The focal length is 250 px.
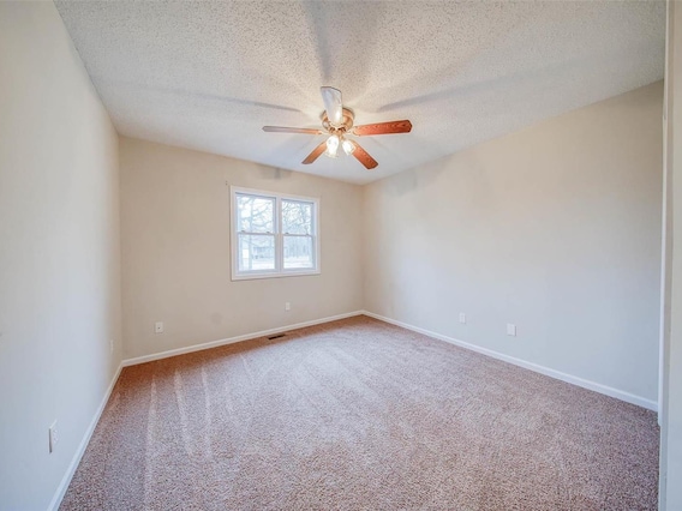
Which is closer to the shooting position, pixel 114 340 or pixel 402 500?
pixel 402 500

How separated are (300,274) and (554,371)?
10.6 feet

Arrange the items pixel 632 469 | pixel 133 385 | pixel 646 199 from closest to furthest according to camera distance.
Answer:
pixel 632 469 < pixel 646 199 < pixel 133 385

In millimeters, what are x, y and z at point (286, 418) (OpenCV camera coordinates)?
(-408, 1221, 1900)

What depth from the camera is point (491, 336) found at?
2922 mm

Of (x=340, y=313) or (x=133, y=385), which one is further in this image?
(x=340, y=313)

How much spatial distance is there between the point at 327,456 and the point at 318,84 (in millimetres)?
2514

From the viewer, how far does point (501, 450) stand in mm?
1575

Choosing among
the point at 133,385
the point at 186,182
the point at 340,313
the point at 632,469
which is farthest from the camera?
the point at 340,313

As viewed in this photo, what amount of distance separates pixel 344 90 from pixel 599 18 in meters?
1.50

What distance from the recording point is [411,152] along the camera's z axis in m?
3.22

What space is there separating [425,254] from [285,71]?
2789mm

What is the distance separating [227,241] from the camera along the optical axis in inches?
133

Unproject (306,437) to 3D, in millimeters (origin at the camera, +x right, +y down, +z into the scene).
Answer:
(-228, 1221, 1699)

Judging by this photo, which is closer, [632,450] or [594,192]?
[632,450]

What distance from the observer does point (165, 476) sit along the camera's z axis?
55.1 inches

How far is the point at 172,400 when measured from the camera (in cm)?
212

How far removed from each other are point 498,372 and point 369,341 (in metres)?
1.49

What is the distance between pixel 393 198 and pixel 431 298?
1690 mm

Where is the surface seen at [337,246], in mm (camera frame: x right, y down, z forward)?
(-49, -157, 4457)

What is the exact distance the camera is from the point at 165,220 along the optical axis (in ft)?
9.71

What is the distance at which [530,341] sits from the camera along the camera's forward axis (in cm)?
261

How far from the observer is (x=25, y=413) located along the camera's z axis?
1.05m
